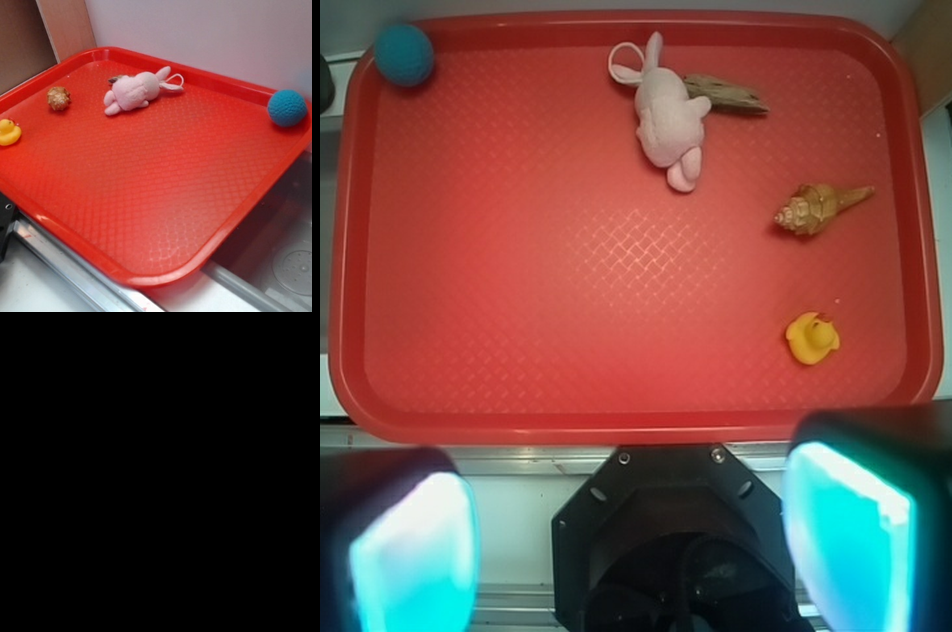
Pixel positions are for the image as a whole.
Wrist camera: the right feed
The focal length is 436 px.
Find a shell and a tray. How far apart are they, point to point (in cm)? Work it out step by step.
Shell: at (814, 208), depth ≈ 29.4 cm
Tray: at (561, 328), depth ≈ 29.9 cm
Gap across the image ≈ 19.2 cm
Depth gap = 29.9 - 29.4 = 0.5 cm
Total distance = √(gap across the image² + depth gap²) = √(19.2² + 0.5²) = 19.2 cm
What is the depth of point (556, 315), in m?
0.299
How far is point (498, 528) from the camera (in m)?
0.296
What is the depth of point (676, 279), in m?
0.303
